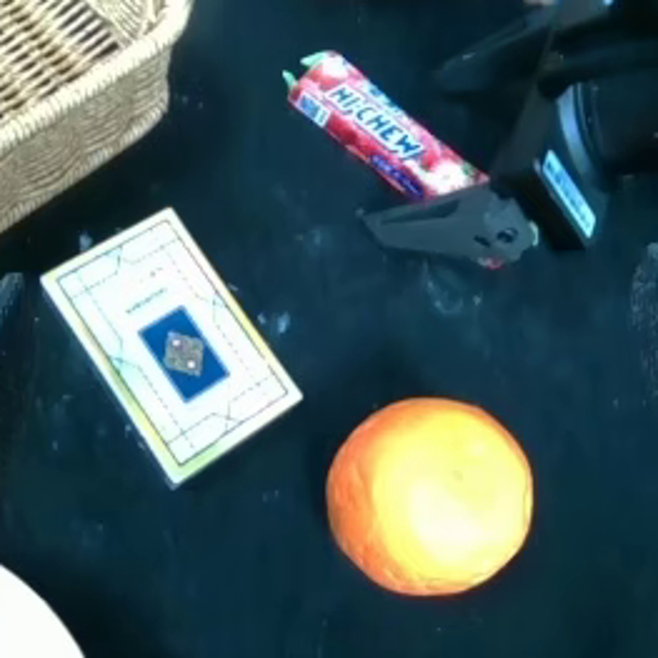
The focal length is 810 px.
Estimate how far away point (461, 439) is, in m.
0.271
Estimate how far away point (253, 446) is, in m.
0.323
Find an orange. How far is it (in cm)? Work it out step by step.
Pixel: (429, 479)
Edges: (329, 496), (531, 496)
Size in the image = 531 - 329 = 202 px
Physical size ≈ 7.0 cm
Distance from the camera = focal length * physical size / size in the image = 810 * 7.0 / 202 = 28.1 cm
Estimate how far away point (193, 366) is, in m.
0.312
